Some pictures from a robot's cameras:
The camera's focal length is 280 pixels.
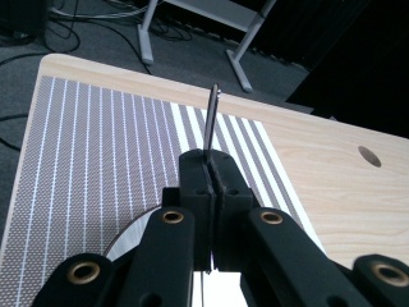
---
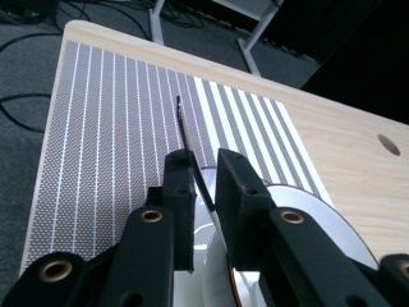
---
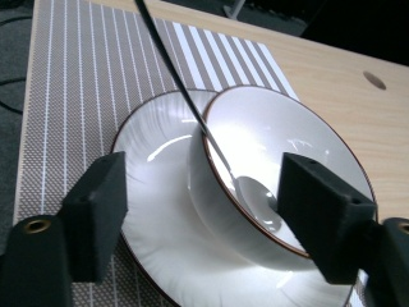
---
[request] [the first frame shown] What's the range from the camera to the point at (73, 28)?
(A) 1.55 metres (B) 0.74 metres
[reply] (A) 1.55 metres
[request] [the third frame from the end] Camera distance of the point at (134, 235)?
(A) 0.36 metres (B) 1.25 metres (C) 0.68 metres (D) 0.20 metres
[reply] (D) 0.20 metres
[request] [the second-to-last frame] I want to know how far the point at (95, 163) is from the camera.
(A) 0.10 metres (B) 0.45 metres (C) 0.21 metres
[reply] (C) 0.21 metres
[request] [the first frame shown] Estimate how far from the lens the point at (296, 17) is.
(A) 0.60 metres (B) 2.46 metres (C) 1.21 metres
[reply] (B) 2.46 metres
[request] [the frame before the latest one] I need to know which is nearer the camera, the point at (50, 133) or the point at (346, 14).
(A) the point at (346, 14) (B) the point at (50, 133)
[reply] (B) the point at (50, 133)
